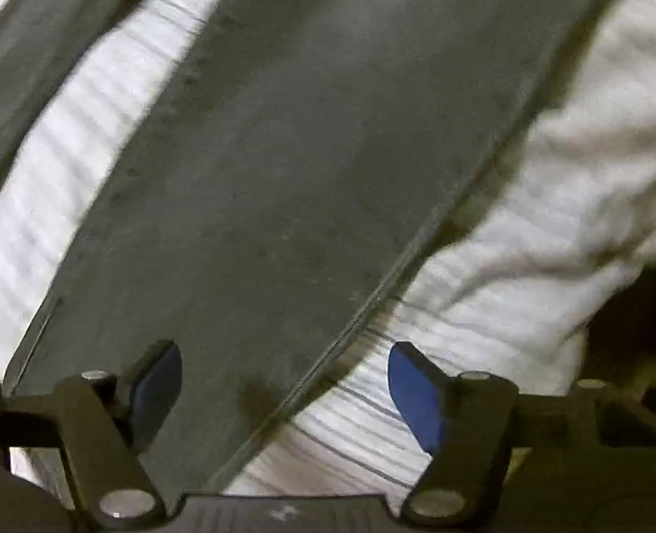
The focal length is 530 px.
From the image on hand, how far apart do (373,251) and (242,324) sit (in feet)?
0.20

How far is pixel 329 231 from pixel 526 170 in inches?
3.21

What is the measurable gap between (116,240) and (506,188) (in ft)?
0.61

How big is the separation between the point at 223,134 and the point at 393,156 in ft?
0.28

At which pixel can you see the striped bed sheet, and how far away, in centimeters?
[649,125], 17.6 centimeters

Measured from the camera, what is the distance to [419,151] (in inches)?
8.04

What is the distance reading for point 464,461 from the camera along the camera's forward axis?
74 millimetres

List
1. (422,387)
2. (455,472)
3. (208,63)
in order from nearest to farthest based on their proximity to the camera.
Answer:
1. (455,472)
2. (422,387)
3. (208,63)

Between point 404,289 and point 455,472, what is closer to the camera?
point 455,472

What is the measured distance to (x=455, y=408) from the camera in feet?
0.31

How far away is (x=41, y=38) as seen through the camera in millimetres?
317

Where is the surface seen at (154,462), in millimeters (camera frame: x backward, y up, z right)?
(-215, -88, -76)

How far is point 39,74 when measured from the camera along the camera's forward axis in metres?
0.31

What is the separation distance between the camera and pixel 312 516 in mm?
63

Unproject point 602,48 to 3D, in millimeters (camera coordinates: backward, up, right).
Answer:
(-180, 86, 113)

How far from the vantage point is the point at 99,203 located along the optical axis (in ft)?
0.87

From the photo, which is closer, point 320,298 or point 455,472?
point 455,472

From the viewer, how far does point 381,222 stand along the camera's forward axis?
0.670ft
